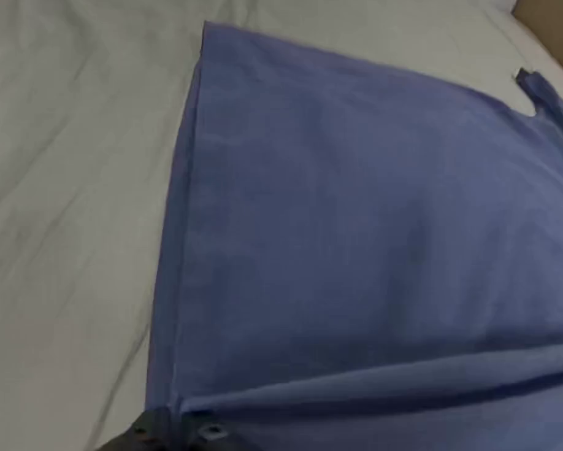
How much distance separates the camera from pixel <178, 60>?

254 millimetres

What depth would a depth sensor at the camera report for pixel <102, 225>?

162 millimetres

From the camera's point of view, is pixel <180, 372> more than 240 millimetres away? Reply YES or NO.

NO

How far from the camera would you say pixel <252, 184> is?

189 millimetres

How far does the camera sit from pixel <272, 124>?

214 millimetres

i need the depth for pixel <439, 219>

209 millimetres

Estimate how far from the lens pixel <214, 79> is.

231 millimetres

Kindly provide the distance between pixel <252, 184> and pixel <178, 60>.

142 millimetres

